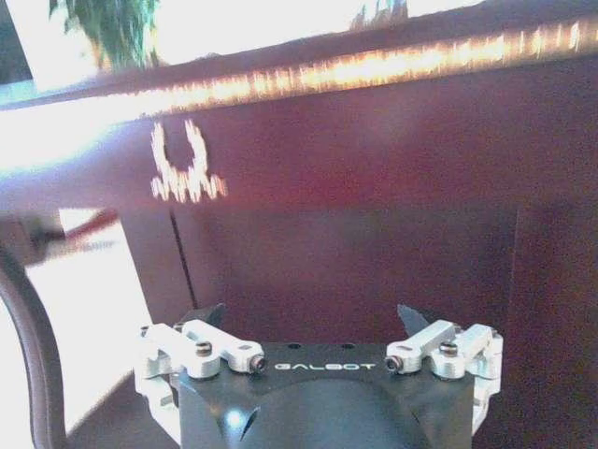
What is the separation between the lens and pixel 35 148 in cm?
44.6

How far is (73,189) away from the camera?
1.495 feet

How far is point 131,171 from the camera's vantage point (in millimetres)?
414

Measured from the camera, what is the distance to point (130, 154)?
0.405 meters

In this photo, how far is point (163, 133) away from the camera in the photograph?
1.247 feet

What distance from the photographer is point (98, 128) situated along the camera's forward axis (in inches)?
15.92

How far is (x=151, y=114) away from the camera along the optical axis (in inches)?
14.79

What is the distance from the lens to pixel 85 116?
1.323ft

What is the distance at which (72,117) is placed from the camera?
1.343 feet
